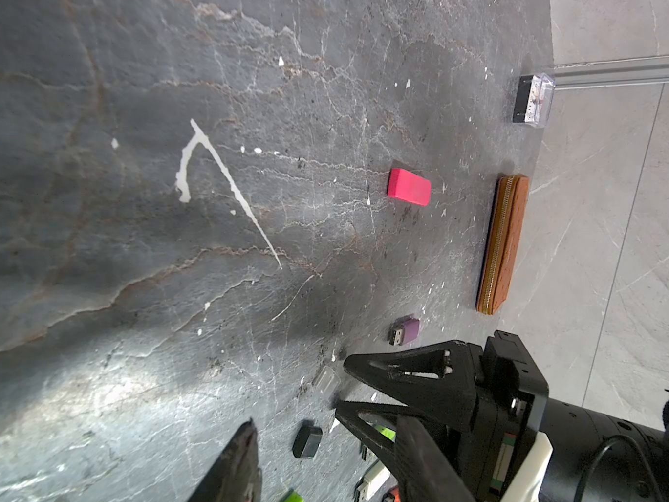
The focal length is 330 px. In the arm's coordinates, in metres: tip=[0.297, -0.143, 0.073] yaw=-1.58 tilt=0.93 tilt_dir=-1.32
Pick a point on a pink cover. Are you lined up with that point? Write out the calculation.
Pink cover: at (409, 185)
Going straight down, the gripper lands at: (208, 366)
Error right in the picture ≈ 0.149 m
Error up in the picture ≈ 0.060 m
Picture right, in the arm's axes = (cos(yaw), sin(yaw)) = (cos(-1.58), sin(-1.58)) = (-0.009, -1.000)
Picture up, in the arm's axes = (-sin(yaw), cos(yaw)) = (1.000, -0.009)
Move = error right × picture right + error up × picture up = 0.149 × (-0.009, -1.000) + 0.060 × (1.000, -0.009) = (0.059, -0.150) m
New position = tip + move = (0.297, -0.143) + (0.059, -0.150) = (0.356, -0.293) m
Distance to move = √(0.059² + (-0.150)²) = 0.161 m
Lined up (within 0.02 m)? 0.161 ≥ 0.02, so no
